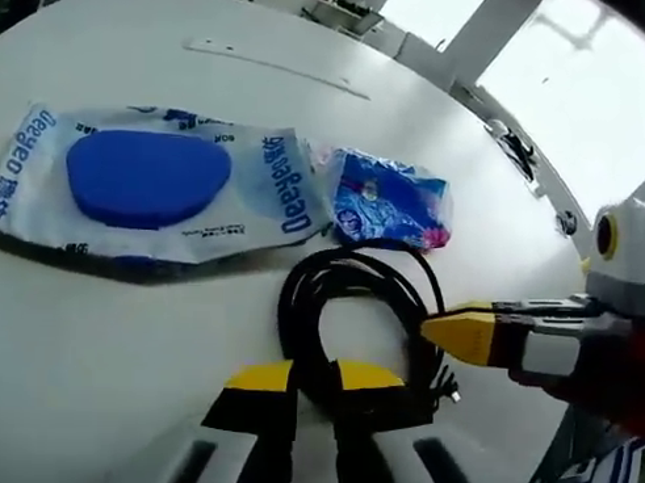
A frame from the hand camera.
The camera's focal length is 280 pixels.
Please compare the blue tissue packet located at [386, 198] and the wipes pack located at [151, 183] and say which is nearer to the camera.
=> wipes pack
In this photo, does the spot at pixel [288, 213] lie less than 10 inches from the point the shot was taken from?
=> Yes.
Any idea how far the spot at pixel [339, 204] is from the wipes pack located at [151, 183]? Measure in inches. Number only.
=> 5.0
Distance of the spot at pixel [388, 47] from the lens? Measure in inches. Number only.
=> 110.9
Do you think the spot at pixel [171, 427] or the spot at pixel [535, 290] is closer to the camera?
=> spot at pixel [171, 427]
